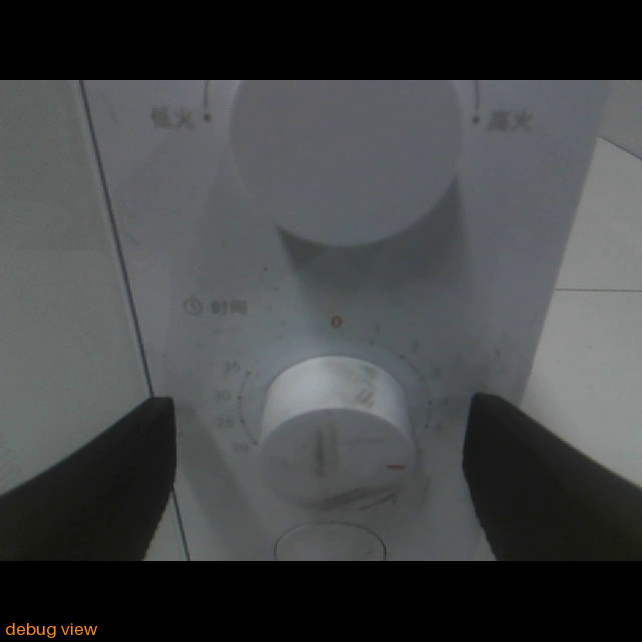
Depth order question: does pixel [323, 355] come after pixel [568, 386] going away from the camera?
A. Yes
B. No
B
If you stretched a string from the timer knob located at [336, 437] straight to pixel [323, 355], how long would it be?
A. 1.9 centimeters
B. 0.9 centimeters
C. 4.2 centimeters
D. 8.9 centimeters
A
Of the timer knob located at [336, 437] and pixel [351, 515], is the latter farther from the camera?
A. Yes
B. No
A
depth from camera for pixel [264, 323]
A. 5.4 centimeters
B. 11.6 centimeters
B
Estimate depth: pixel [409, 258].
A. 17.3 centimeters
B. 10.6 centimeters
B
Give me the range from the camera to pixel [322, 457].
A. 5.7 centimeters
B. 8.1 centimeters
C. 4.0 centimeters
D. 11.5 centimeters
D
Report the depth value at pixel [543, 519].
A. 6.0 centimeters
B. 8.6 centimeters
B
